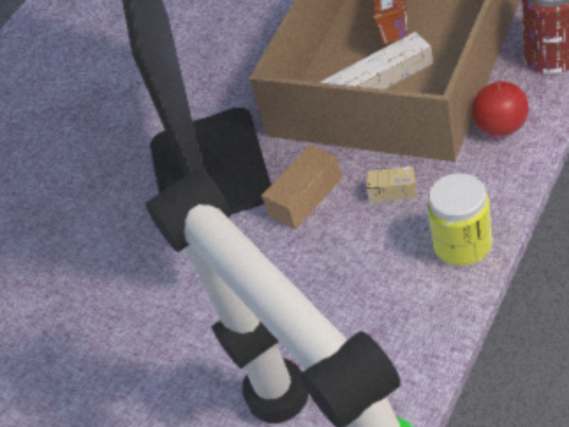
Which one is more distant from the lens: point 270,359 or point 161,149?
point 161,149
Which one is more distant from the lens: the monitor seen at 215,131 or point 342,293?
monitor seen at 215,131
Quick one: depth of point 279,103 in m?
1.45
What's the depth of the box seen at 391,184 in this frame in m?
1.36
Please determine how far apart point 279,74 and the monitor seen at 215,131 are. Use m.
0.13
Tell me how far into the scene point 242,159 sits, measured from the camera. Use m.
1.49
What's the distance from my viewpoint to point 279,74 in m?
1.51
